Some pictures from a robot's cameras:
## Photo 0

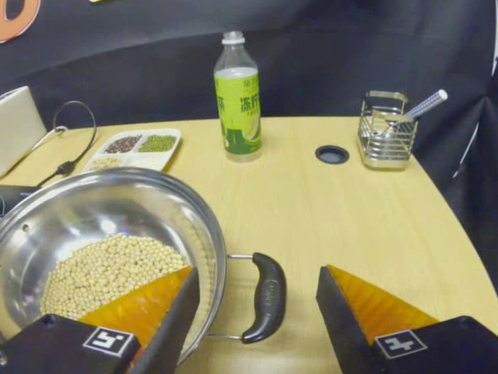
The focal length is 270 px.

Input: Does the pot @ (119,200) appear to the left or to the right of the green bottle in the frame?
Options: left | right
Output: left
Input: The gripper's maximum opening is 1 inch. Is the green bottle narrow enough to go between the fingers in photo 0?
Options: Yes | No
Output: No
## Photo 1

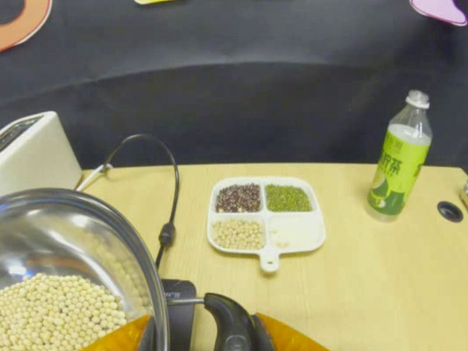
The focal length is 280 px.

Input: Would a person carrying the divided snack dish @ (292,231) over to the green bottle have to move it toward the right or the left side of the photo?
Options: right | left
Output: right
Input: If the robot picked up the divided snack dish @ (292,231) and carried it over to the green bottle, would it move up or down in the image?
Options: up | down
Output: up
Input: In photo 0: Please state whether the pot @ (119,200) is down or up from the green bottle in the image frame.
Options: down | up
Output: down
